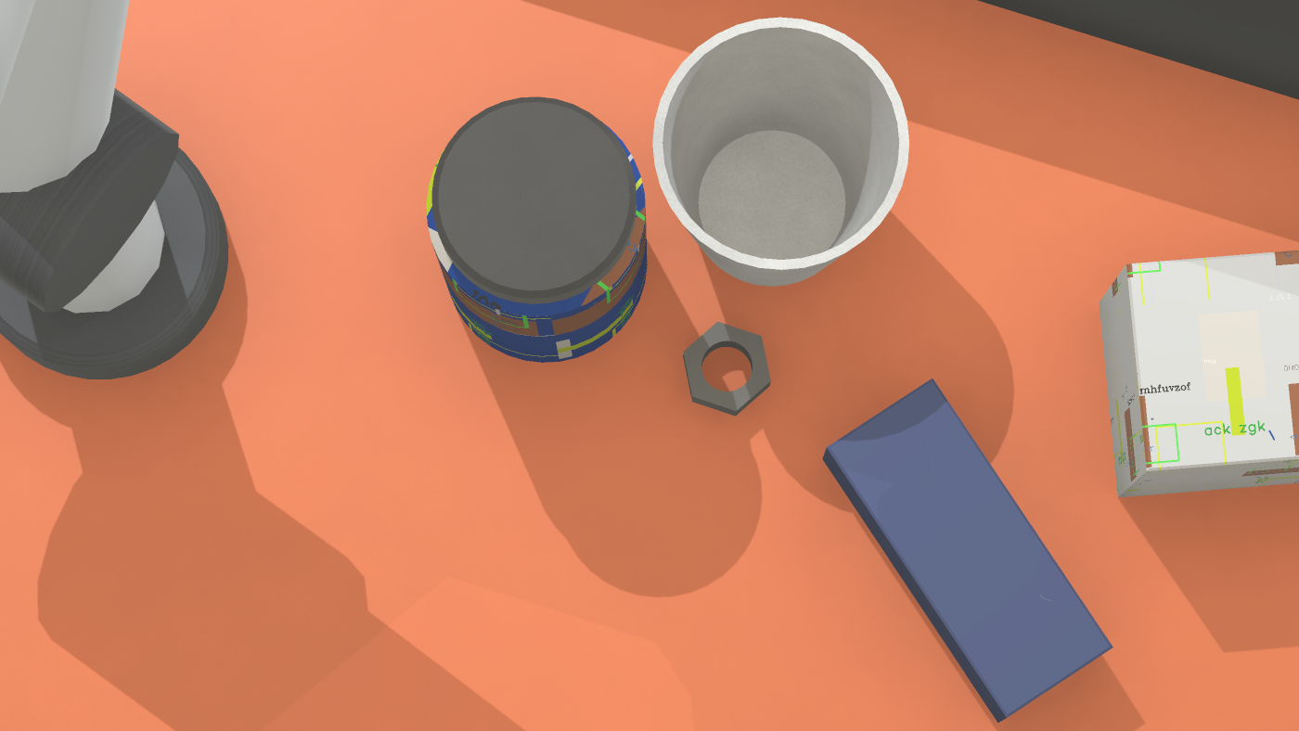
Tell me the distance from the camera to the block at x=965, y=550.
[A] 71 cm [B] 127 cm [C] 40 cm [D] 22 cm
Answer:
[B]
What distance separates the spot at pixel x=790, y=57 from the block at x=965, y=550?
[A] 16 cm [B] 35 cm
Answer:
[A]
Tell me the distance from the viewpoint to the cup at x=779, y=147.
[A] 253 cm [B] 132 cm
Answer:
[B]
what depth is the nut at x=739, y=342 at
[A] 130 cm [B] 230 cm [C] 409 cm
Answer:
[A]
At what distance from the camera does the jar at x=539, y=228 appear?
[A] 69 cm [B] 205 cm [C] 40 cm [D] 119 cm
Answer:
[D]
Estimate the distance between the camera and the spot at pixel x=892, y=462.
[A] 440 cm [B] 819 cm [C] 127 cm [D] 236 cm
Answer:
[C]
